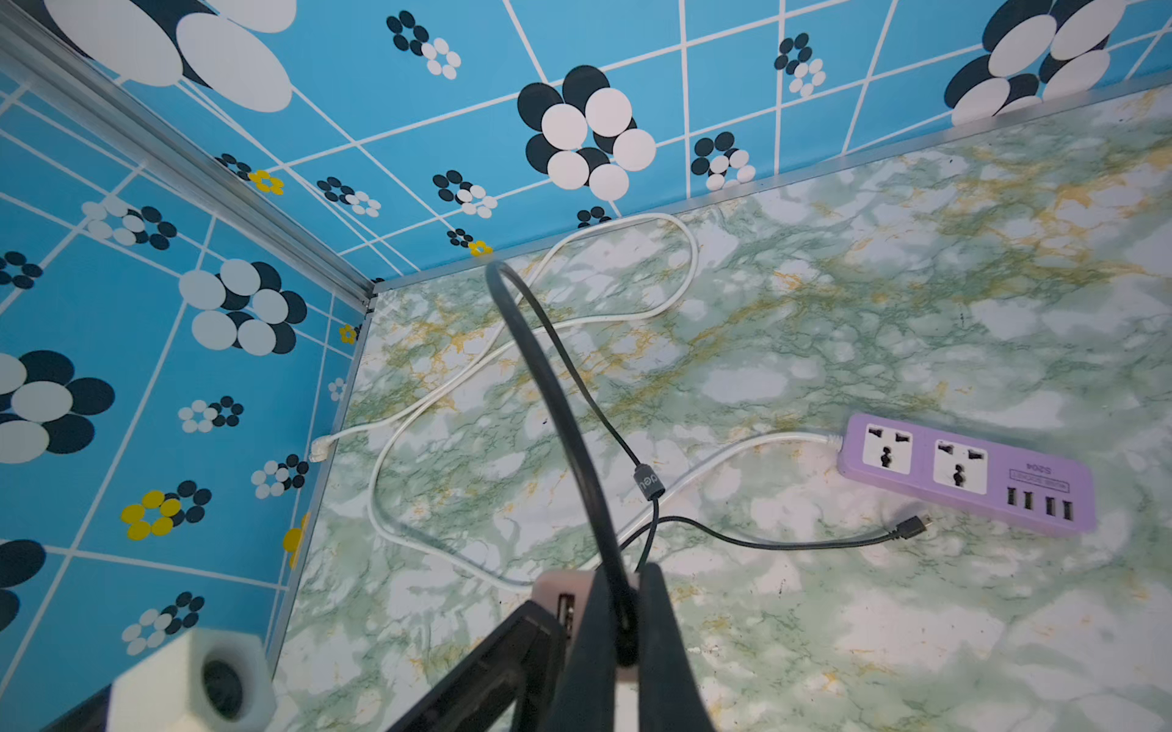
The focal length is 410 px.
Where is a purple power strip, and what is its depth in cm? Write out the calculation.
Pixel: (1031, 489)
Edge pixels: (963, 509), (978, 440)
Apparent size = √((978 - 963)² + (509 - 440)²) = 71 px
Real size ≈ 5.3 cm
Distance from the camera = focal length · real size / apparent size = 410 · 5.3 / 71 = 30.6 cm
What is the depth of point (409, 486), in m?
0.503
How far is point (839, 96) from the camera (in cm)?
47.7
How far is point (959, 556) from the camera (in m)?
0.320
